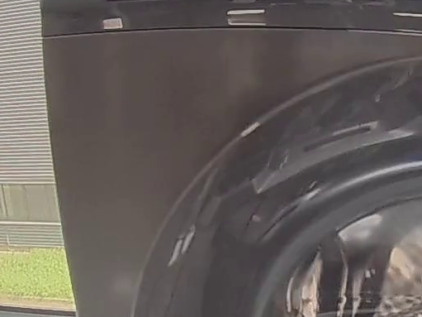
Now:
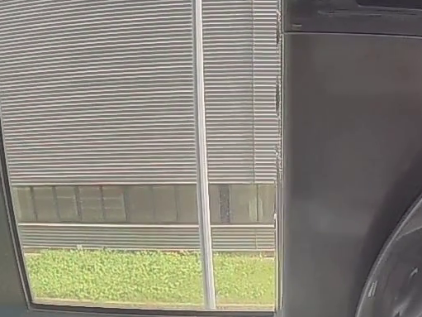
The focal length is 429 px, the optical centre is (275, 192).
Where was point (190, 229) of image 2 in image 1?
hidden
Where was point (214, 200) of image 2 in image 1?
hidden
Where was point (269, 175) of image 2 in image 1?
hidden
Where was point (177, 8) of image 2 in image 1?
hidden
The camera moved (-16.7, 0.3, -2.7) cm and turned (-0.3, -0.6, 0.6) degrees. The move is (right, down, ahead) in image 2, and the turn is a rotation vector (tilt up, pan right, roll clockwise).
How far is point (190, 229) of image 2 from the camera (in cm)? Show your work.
In image 1: hidden, so can't triangulate
Estimated depth ~ 105.5 cm
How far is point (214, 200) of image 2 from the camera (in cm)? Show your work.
In image 1: hidden, so can't triangulate
Estimated depth ~ 103.3 cm
